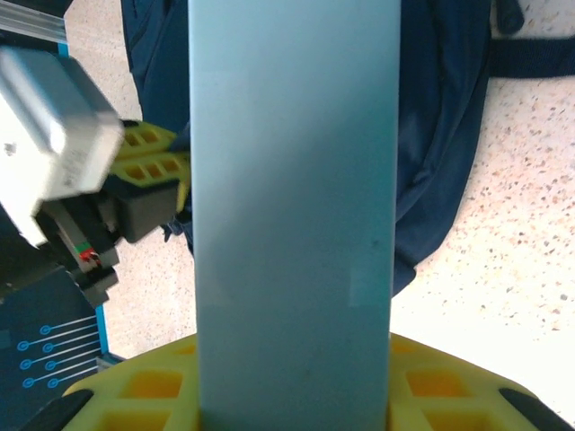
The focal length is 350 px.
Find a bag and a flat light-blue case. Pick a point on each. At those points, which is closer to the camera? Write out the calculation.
Bag: pixel (440, 135), depth: about 22.7 cm
Flat light-blue case: pixel (292, 206), depth: about 5.4 cm
Compare the depths: 5.4 < 22.7
Answer: flat light-blue case
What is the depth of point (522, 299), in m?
0.227
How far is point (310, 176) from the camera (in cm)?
5.4
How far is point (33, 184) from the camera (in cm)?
13.5
